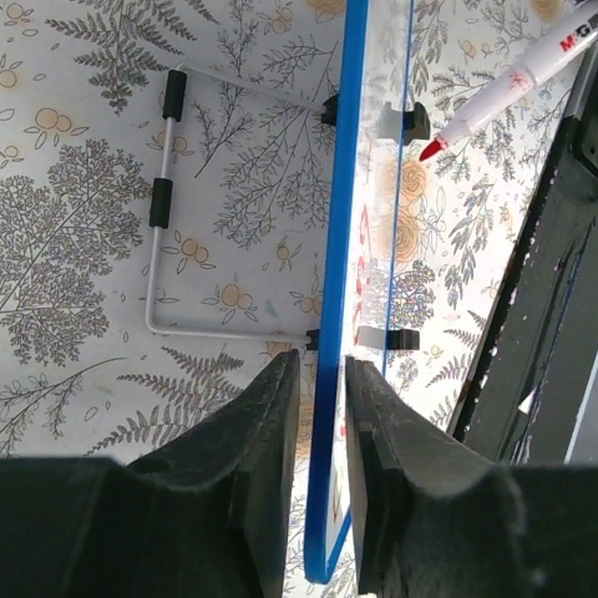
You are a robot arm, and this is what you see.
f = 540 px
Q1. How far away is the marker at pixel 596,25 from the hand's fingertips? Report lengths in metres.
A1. 0.116 m

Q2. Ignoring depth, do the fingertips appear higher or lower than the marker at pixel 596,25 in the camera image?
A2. lower

